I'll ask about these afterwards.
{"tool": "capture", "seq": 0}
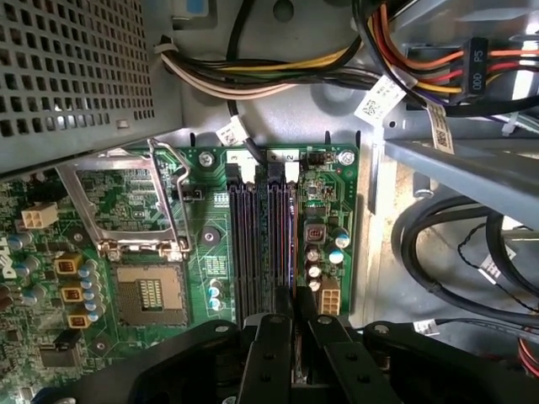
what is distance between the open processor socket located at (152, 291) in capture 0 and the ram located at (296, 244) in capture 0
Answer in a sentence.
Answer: As the crow flies, the open processor socket located at (152, 291) in capture 0 to the ram located at (296, 244) in capture 0 is 9 centimetres.
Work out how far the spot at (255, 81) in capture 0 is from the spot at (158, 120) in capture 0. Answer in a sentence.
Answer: The 3D distance between the spot at (255, 81) in capture 0 and the spot at (158, 120) in capture 0 comes to 5 centimetres.
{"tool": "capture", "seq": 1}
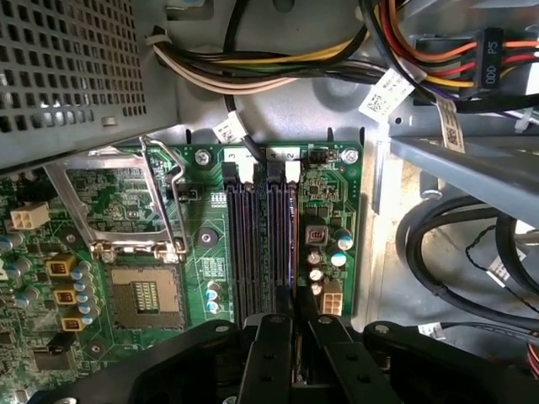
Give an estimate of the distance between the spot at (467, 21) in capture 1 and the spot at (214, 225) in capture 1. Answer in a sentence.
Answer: As the crow flies, the spot at (467, 21) in capture 1 to the spot at (214, 225) in capture 1 is 14 centimetres.
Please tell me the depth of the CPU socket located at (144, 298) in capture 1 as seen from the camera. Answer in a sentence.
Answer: Relative to the camera, the CPU socket located at (144, 298) in capture 1 sits at a depth of 19 centimetres.
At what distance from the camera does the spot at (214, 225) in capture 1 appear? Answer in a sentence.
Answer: The depth of the spot at (214, 225) in capture 1 is 18 centimetres.
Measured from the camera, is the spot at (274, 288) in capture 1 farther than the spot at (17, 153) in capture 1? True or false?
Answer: true
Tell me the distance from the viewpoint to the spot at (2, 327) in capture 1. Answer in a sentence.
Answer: The estimated depth of the spot at (2, 327) in capture 1 from the camera is 20 centimetres.
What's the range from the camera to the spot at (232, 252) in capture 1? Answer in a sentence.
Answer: The estimated depth of the spot at (232, 252) in capture 1 from the camera is 18 centimetres.
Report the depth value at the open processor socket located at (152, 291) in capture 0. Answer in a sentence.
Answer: The camera sees the open processor socket located at (152, 291) in capture 0 at a depth of 20 centimetres.
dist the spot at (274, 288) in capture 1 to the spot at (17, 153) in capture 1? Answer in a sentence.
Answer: The real-world distance between the spot at (274, 288) in capture 1 and the spot at (17, 153) in capture 1 is approximately 13 centimetres.
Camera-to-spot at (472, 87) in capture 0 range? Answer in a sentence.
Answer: The camera sees the spot at (472, 87) in capture 0 at a depth of 13 centimetres.
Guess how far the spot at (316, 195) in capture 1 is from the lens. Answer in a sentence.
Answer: Relative to the camera, the spot at (316, 195) in capture 1 sits at a depth of 17 centimetres.
